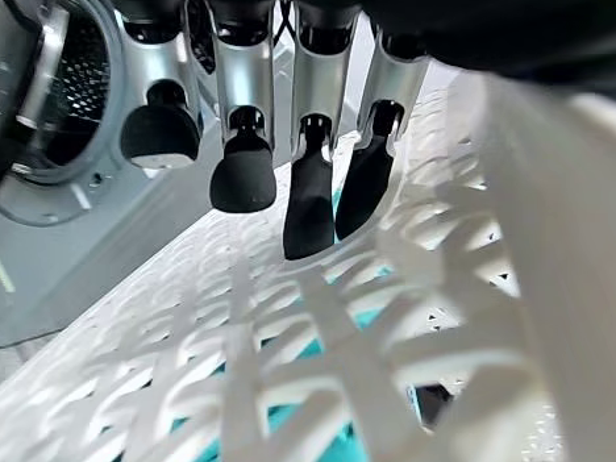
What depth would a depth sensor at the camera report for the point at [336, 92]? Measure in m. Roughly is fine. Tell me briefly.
I'd estimate 0.11 metres.
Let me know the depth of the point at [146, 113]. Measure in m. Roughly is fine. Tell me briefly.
It's about 0.10 metres away.
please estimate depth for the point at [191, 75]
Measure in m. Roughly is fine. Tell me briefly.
Roughly 0.11 metres.
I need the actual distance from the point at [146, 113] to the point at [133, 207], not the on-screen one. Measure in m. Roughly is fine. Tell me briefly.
Around 0.56 metres.
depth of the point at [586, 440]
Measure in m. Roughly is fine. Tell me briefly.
Depth: 0.06 metres.
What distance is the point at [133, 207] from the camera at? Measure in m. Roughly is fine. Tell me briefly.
0.61 metres.
